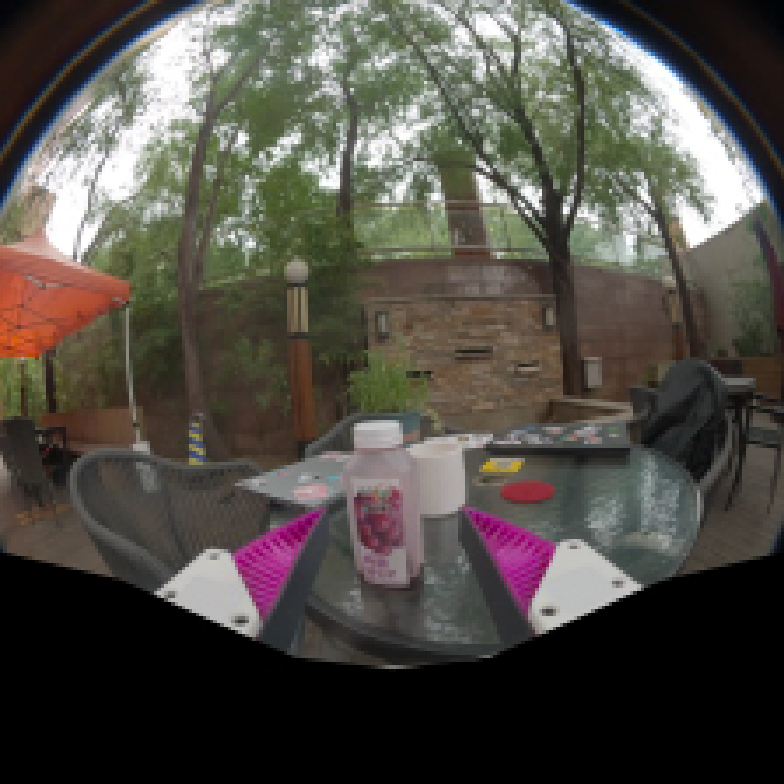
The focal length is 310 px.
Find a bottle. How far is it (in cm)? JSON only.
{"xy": [379, 481], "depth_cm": 22.9}
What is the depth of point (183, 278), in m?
2.634
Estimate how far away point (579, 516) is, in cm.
33.7
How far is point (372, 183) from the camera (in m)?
3.283
